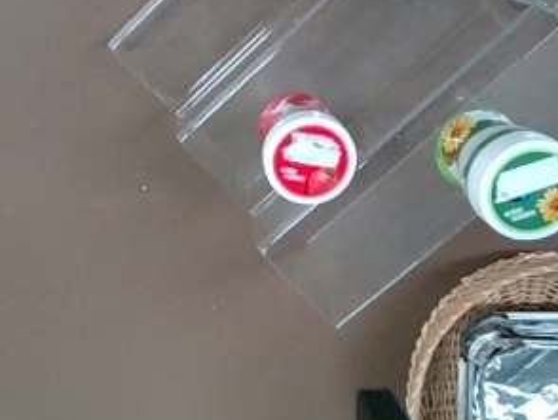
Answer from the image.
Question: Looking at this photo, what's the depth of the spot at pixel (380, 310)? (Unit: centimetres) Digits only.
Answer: 67.8

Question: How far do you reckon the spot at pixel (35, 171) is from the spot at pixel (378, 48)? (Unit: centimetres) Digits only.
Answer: 29.5

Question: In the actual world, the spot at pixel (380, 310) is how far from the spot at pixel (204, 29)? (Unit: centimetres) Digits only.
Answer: 28.8

